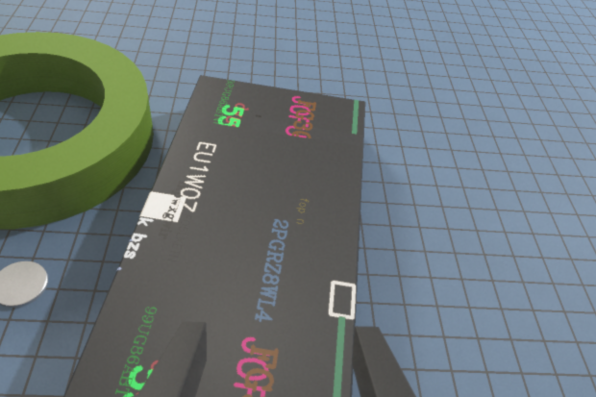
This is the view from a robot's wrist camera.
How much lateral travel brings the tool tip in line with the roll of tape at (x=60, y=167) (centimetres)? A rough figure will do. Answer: For the fingers to line up with the roll of tape, the hand should shift 9 centimetres left.
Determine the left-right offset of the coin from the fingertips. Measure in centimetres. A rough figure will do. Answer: Taken left-right from the claw, the coin is located 10 centimetres left.
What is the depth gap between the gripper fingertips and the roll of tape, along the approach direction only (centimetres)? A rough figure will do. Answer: The roll of tape lies ahead of the gripper tips, along the gripper axis, by 9 centimetres.
